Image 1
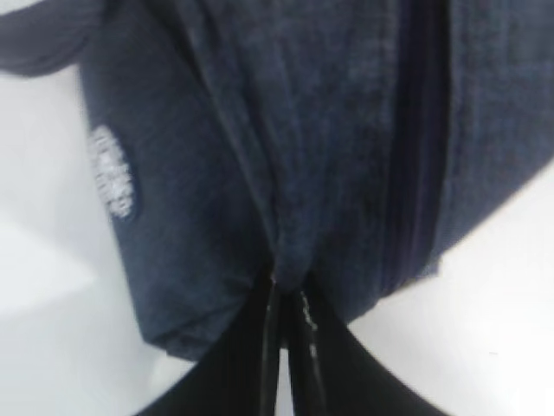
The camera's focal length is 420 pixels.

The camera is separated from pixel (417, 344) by 0.204 metres.
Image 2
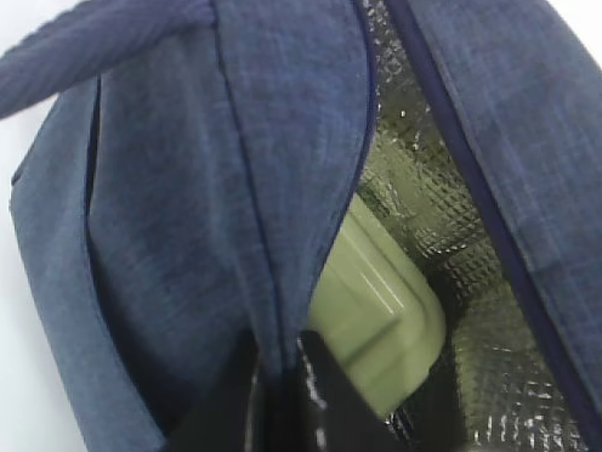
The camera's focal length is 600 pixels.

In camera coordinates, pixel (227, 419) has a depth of 0.084 metres.
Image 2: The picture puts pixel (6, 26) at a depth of 0.326 metres.
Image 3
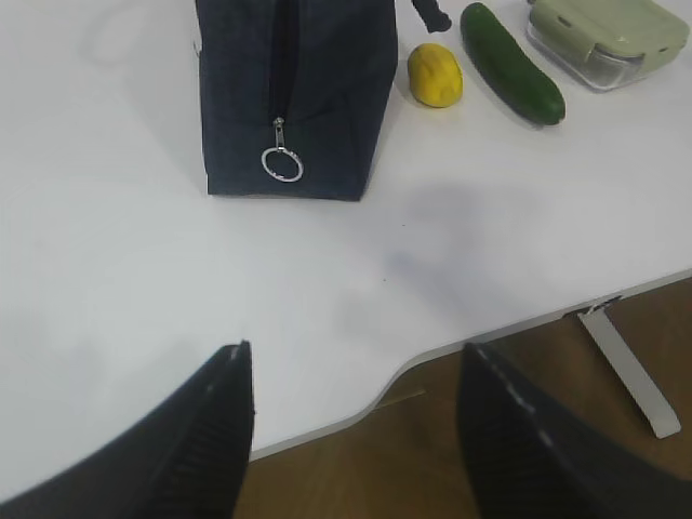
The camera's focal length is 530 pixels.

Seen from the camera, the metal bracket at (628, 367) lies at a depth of 1.185 metres.
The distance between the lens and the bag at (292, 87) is 0.361 metres.
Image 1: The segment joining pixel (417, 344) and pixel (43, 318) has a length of 0.175 metres.
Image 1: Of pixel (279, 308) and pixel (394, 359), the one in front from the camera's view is pixel (279, 308).
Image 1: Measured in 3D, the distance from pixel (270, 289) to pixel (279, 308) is 0.006 metres.
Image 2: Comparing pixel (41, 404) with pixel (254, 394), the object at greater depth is pixel (41, 404).
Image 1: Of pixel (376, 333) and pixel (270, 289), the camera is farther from pixel (376, 333).
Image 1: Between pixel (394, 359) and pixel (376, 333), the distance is 0.014 metres.
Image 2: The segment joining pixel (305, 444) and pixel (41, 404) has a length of 0.224 metres.
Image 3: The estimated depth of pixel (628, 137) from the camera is 0.523 metres.
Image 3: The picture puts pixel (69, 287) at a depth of 0.398 metres.
